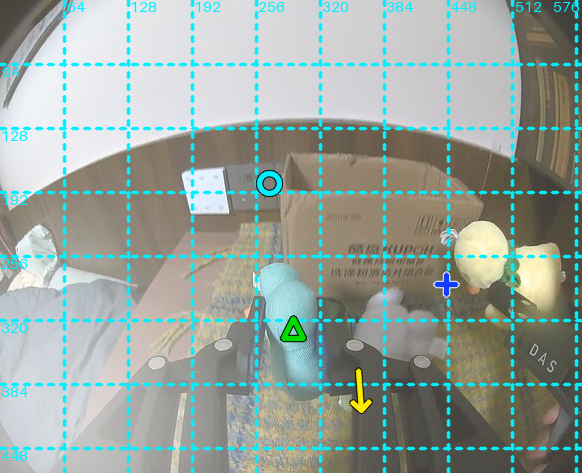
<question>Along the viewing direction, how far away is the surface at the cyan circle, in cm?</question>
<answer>37.3 cm</answer>
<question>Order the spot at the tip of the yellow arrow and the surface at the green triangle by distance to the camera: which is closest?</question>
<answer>The spot at the tip of the yellow arrow</answer>
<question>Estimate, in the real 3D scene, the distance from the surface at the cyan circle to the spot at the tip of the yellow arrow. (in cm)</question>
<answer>36.5 cm</answer>
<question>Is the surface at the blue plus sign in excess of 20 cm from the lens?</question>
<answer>Yes</answer>
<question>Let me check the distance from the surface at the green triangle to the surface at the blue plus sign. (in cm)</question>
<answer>27.4 cm</answer>
